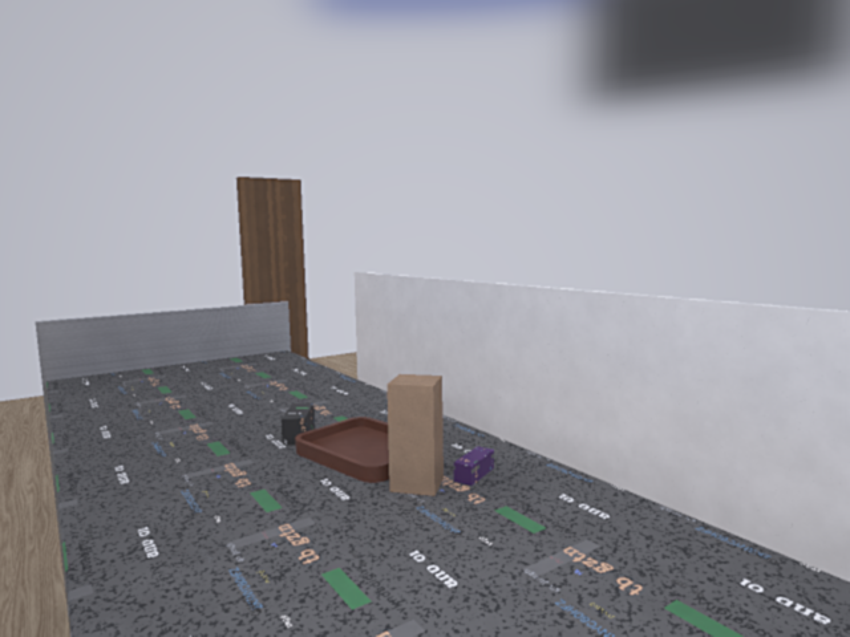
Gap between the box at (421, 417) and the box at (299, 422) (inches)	9.0
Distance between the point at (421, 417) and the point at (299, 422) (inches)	12.5
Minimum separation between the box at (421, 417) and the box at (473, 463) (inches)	0.7
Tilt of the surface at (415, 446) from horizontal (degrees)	90
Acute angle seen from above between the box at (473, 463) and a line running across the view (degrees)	57
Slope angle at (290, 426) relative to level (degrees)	90
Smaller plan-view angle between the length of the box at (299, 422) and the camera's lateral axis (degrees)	89
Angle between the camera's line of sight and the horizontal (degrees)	8
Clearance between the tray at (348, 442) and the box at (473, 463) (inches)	2.9
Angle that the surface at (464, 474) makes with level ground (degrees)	90
